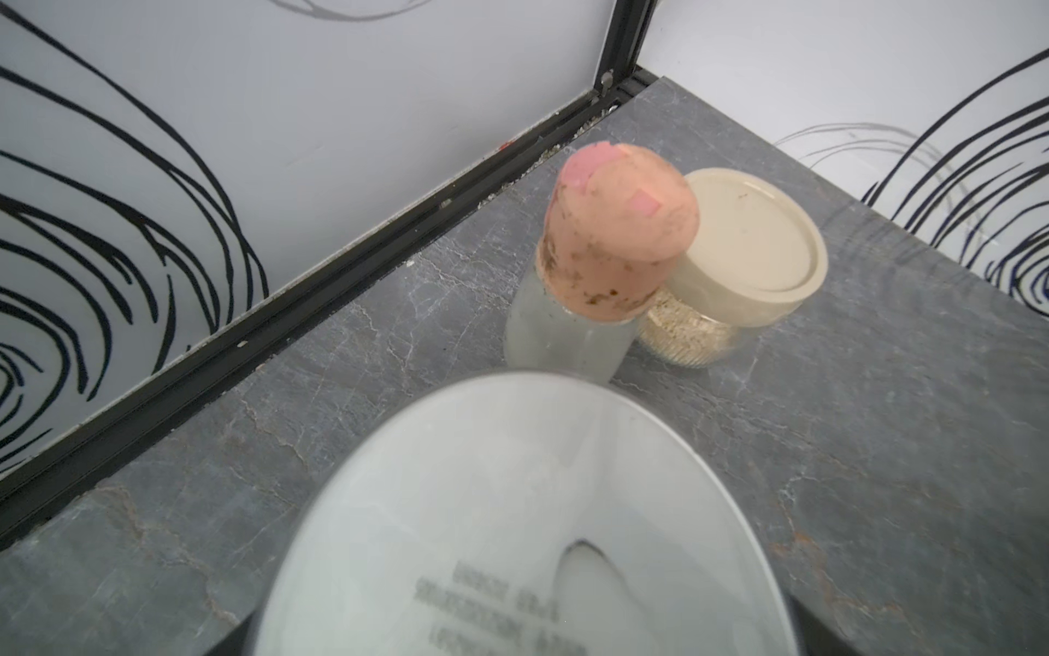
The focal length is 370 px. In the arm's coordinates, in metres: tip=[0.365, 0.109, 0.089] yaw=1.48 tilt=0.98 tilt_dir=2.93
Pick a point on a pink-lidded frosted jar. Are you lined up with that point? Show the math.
Pink-lidded frosted jar: at (619, 227)
Spot straight below the gripper: (490, 542)
Offset right in the picture ≈ 0.025 m
Offset up in the picture ≈ 0.076 m
Picture right, in the arm's axes = (cos(yaw), sin(yaw)) = (cos(1.48), sin(1.48)) = (0.091, 0.996)
Picture up, in the arm's axes = (-sin(yaw), cos(yaw)) = (-0.996, 0.091)
Move = offset right × picture right + offset up × picture up = 0.025 × (0.091, 0.996) + 0.076 × (-0.996, 0.091) = (-0.073, 0.032) m
Goal = tip + move = (0.365, 0.109) + (-0.073, 0.032) = (0.292, 0.141) m
Distance to move = √((-0.073)² + 0.032²) = 0.080 m
Lined up (within 0.02 m)? 0.080 ≥ 0.02, so no
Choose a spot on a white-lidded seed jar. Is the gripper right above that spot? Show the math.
White-lidded seed jar: at (756, 241)
Spot straight below the gripper: (490, 542)
Offset right in the picture ≈ 0.116 m
Offset up in the picture ≈ 0.116 m
Picture right, in the arm's axes = (cos(yaw), sin(yaw)) = (cos(1.48), sin(1.48)) = (0.091, 0.996)
Picture up, in the arm's axes = (-sin(yaw), cos(yaw)) = (-0.996, 0.091)
Move = offset right × picture right + offset up × picture up = 0.116 × (0.091, 0.996) + 0.116 × (-0.996, 0.091) = (-0.105, 0.126) m
Goal = tip + move = (0.365, 0.109) + (-0.105, 0.126) = (0.260, 0.235) m
Distance to move = √((-0.105)² + 0.126²) = 0.164 m
Lined up (within 0.02 m)? 0.164 ≥ 0.02, so no
